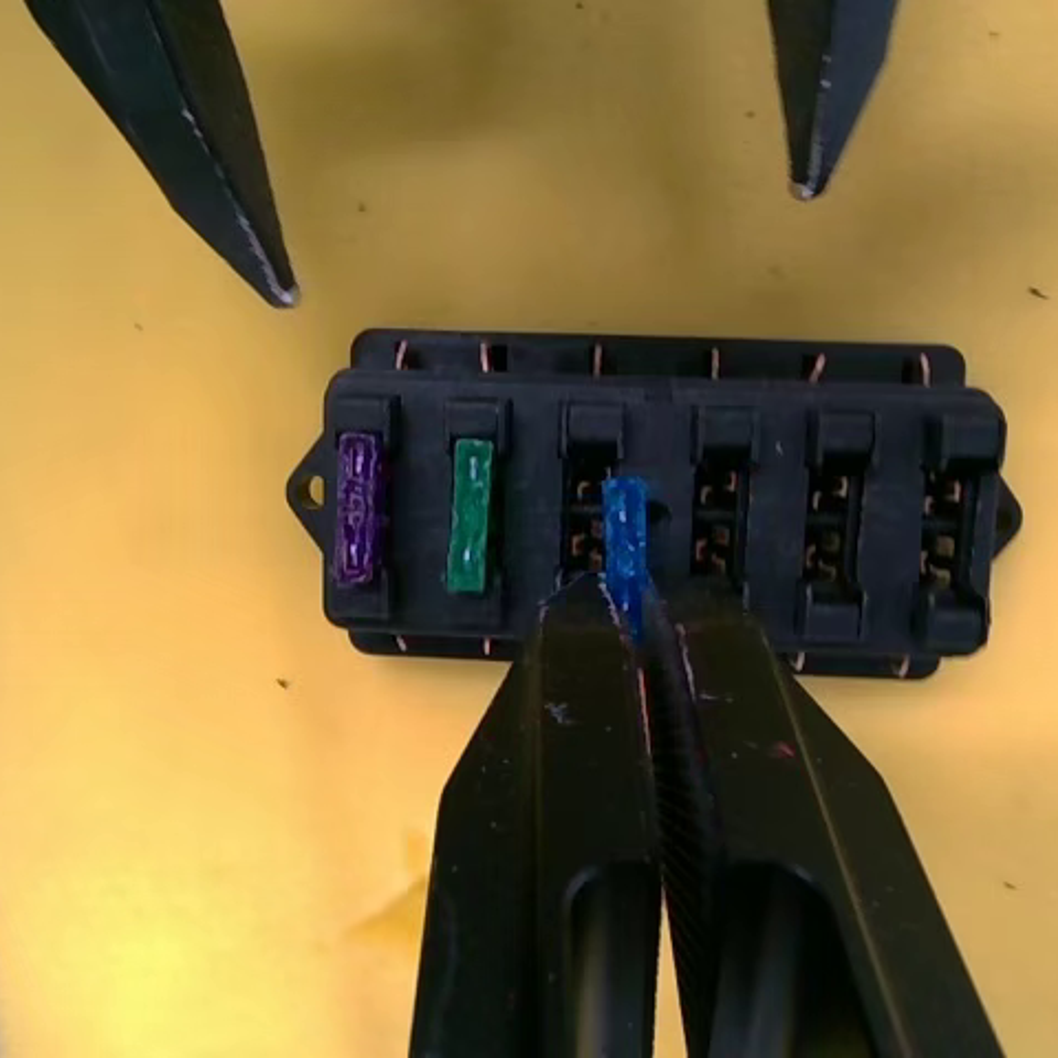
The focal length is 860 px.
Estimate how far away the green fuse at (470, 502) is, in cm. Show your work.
Real size ≈ 2.0 cm
Opposite edges: (466, 592), (474, 440)
Size in the image = √((474 − 466)² + (592 − 440)²) = 152 px
Distance from the camera = focal length × real size / size in the image = 860 × 2.0 / 152 = 11.3 cm
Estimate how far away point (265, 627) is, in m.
0.137
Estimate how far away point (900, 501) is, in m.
0.112
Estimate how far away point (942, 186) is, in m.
0.126
